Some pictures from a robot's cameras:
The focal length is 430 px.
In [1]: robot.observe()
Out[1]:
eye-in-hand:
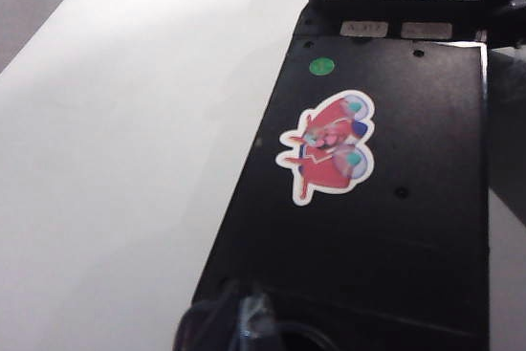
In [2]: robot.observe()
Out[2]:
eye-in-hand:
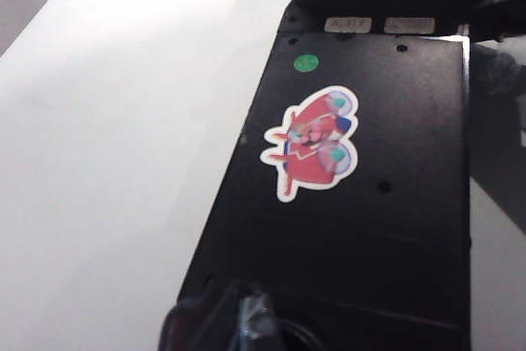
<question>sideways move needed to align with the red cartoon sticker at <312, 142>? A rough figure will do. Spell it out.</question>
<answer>two centimetres right</answer>
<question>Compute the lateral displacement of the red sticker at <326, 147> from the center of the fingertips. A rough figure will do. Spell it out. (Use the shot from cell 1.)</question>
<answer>two centimetres right</answer>
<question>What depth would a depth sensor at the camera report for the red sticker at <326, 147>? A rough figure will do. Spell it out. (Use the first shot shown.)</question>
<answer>fifteen centimetres</answer>
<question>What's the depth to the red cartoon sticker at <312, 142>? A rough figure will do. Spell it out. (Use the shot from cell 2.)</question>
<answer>fifteen centimetres</answer>
